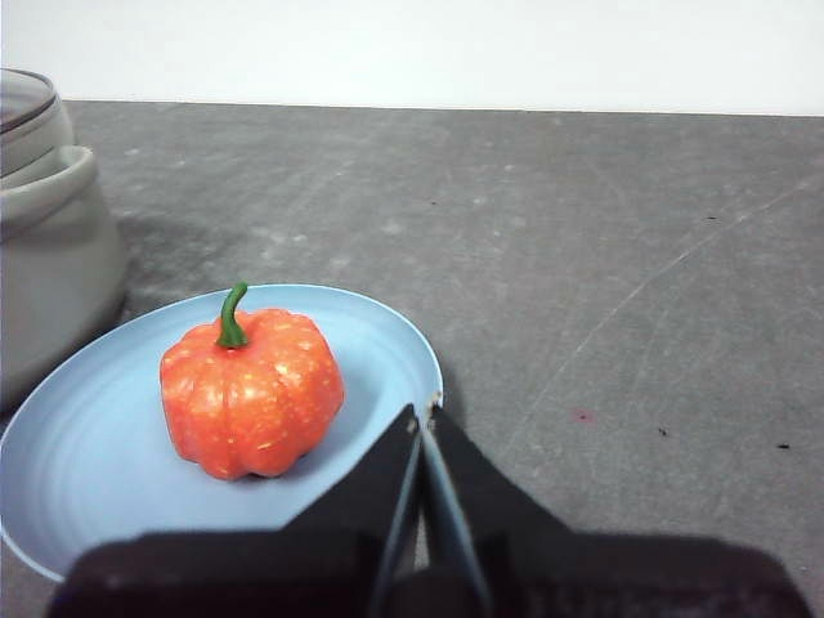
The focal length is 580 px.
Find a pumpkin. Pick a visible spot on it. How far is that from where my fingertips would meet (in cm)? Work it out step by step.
Where the fingertips would meet: pixel (421, 419), depth ≈ 13.4 cm
Pumpkin: pixel (251, 392), depth ≈ 23.8 cm
Forward = object depth - fingertip depth = 23.8 - 13.4 = 10.4 cm
Right of the fingertips ≈ -7.0 cm
Down from the fingertips ≈ 0.9 cm
Straight-line distance = sqrt(forward^2 + right^2 + down^2) = sqrt(10.4^2 + (-7.0)^2 + 0.9^2) = 12.6 cm
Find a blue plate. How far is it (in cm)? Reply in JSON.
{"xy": [374, 348], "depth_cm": 33.0}
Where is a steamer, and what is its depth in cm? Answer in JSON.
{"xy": [50, 246], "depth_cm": 28.2}
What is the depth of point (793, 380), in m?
0.305
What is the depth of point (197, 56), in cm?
79.7
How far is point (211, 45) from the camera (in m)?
0.785
